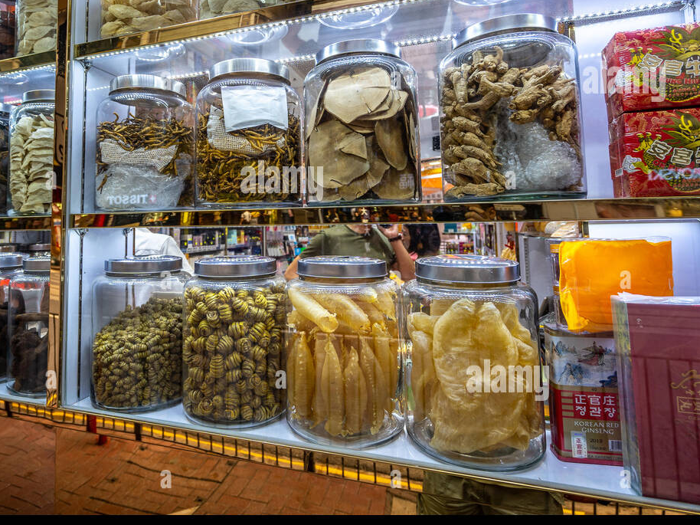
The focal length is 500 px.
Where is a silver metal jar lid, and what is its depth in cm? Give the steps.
Pixel: (505, 26)
Edge pixels: (451, 37), (557, 21)
Size in pixels = √((557 - 451)² + (37 - 21)²) = 107 px
Physical size ≈ 15.6 cm
Depth = focal length · physical size / size in pixels = 500 · 15.6 / 107 = 72.9 cm
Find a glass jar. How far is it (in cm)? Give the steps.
Pixel: (475, 363)
Edge pixels: (459, 255), (489, 467)
Size in pixels = √((489 - 459)² + (467 - 255)²) = 214 px
Physical size ≈ 29.7 cm
Depth = focal length · physical size / size in pixels = 500 · 29.7 / 214 = 69.4 cm
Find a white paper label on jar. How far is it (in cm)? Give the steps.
Pixel: (254, 106)
Edge pixels: (223, 106), (288, 108)
Size in pixels = √((288 - 223)² + (108 - 106)²) = 65 px
Physical size ≈ 10.7 cm
Depth = focal length · physical size / size in pixels = 500 · 10.7 / 65 = 82.3 cm
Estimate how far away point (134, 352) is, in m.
0.89
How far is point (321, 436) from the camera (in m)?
0.76
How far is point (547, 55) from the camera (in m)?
0.73
